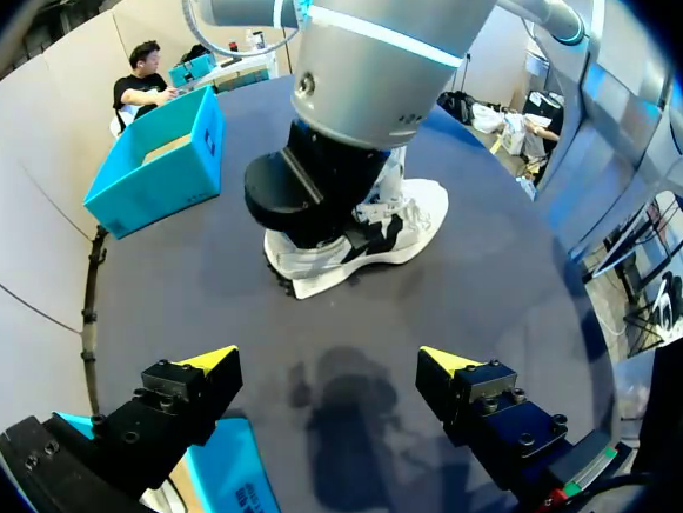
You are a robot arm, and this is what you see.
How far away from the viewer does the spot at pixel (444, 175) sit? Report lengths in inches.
About 18 in.
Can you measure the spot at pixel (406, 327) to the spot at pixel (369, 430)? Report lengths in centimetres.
About 14 cm.
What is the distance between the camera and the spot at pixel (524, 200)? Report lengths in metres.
About 0.43 m.
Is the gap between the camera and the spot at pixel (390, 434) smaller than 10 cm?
No.
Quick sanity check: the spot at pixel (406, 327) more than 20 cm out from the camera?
Yes.
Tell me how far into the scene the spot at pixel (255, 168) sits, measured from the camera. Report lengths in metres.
About 0.19 m.
